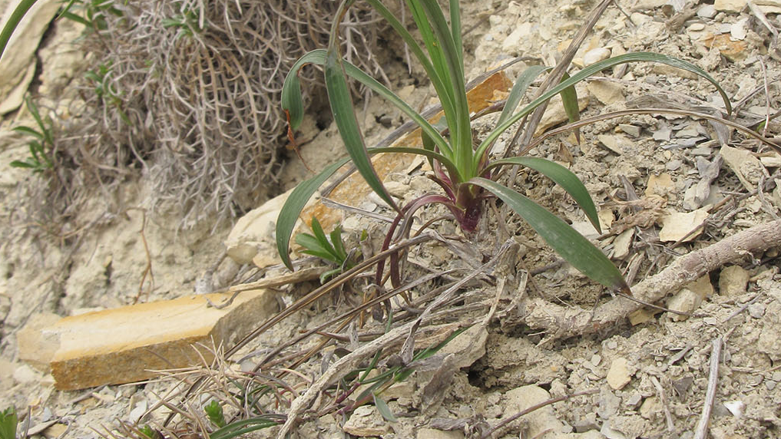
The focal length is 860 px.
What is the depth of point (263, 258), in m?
0.534
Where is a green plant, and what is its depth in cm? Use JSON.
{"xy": [431, 47], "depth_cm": 42.8}
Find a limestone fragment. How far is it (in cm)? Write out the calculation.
Location: (146, 337)
Edges: (24, 358), (275, 307)
Size in pixels = √((275 − 24)² + (358 − 307)²) = 256 px
Physical size ≈ 14.6 cm
Distance = focal length × physical size ÷ size in pixels = 860 × 14.6 ÷ 256 = 49.0 cm
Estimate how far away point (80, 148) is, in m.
0.661
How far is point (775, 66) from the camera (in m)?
0.479
